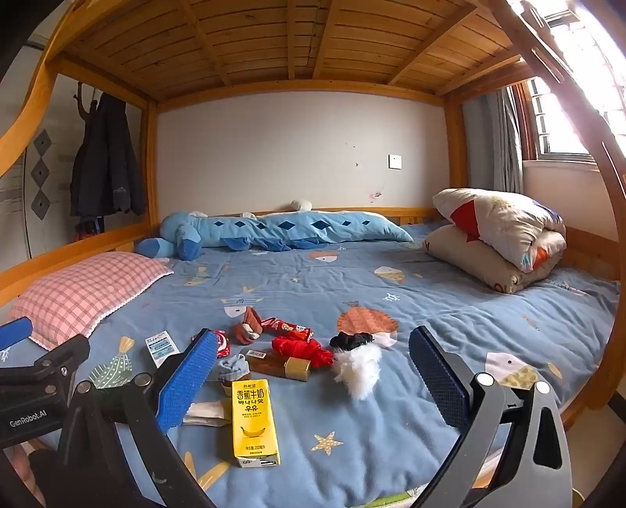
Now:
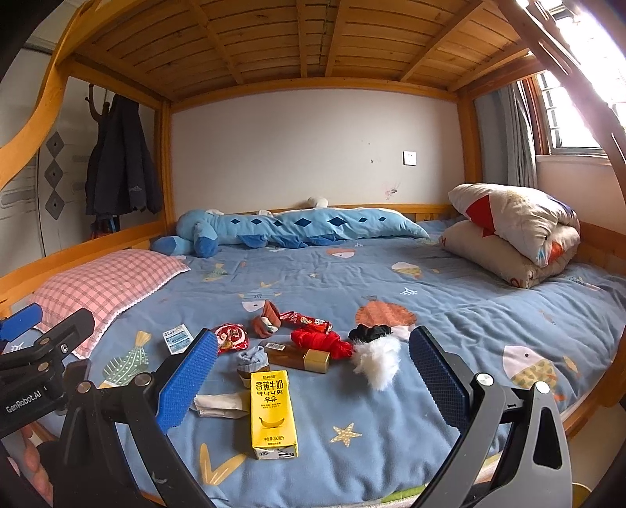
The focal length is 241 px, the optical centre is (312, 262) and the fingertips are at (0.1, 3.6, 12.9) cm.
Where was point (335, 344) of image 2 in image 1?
[316, 352]
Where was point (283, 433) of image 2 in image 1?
[264, 443]
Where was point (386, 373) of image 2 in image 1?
[366, 383]
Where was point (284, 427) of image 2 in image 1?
[265, 436]
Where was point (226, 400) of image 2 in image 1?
[208, 409]
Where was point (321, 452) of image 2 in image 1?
[303, 460]
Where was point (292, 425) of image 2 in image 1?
[273, 434]
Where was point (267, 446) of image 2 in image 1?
[248, 455]
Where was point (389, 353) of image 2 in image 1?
[369, 362]
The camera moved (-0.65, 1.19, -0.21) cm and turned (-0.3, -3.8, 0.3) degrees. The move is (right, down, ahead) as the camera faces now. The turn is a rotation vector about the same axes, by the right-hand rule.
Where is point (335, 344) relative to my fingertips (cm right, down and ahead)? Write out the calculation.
Match in image 1: (316, 352)
Lens distortion: small
Corrected for the turn = (316, 352) rotated by (0.3, 3.8, -0.3) degrees = (332, 351)
Disparity in y = 351 - 344 = 7 px, too small to triangulate
Depth: about 36.6 cm
Right of the camera: about 3.7 cm
Down from the camera: about 13.1 cm
Offset = (right, down, depth) - fingertips = (3.7, 13.1, 36.6) - (0.1, 3.6, 12.9) = (3.6, 9.5, 23.7) cm
Would the fingertips close on that exact spot? no
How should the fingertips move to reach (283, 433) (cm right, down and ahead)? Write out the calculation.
Match in image 1: (264, 443)
Lens distortion: too large to triangulate
Depth: about 20.6 cm
Right of the camera: about -3.1 cm
Down from the camera: about 18.2 cm
Offset = (right, down, depth) - fingertips = (-3.1, 18.2, 20.6) - (0.1, 3.6, 12.9) = (-3.2, 14.6, 7.7) cm
Would the fingertips close on that exact spot? no
